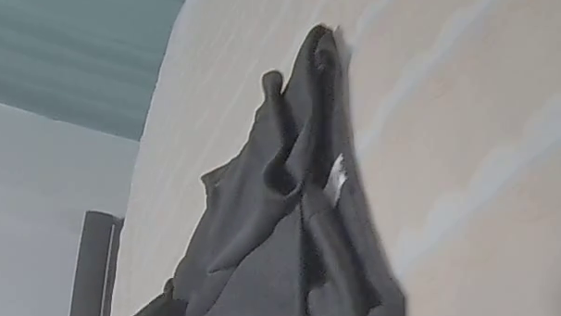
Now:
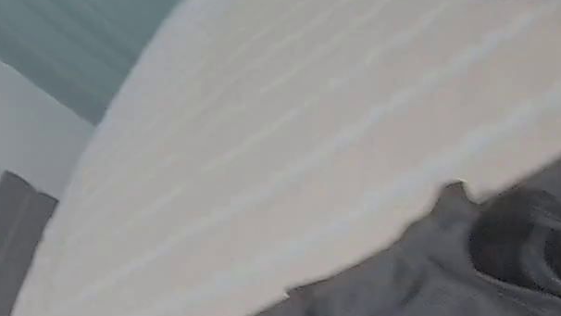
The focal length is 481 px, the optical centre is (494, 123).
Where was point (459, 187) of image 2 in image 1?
[277, 76]
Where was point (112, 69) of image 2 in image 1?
[150, 91]
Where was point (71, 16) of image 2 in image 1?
[98, 58]
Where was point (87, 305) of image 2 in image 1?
[147, 270]
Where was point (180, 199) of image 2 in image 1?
[183, 163]
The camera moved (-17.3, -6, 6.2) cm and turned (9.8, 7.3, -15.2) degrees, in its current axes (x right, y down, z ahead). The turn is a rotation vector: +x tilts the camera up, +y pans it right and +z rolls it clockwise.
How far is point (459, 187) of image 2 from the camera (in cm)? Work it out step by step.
Same point in image 1: (277, 76)
Lens distortion: too large to triangulate
Estimated depth ≈ 24.3 cm
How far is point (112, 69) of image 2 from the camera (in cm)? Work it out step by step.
Same point in image 1: (150, 91)
Lens distortion: too large to triangulate
Estimated depth ≈ 188.4 cm
